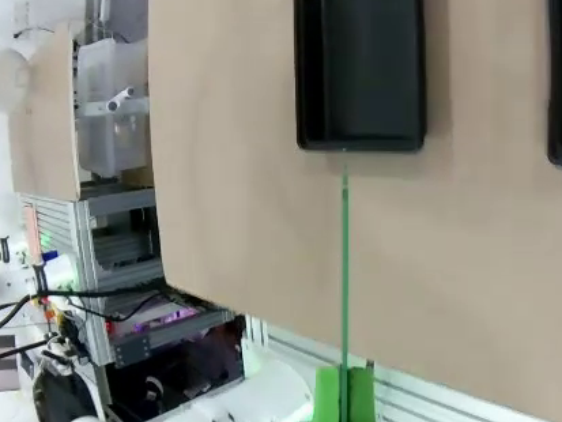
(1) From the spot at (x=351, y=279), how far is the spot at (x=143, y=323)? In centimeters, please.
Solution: 176.9 centimeters
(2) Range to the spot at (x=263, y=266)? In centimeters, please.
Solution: 58.4 centimeters
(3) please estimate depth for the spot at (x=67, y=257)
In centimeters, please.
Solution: 166.8 centimeters
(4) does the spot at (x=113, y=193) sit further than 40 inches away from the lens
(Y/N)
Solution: Y
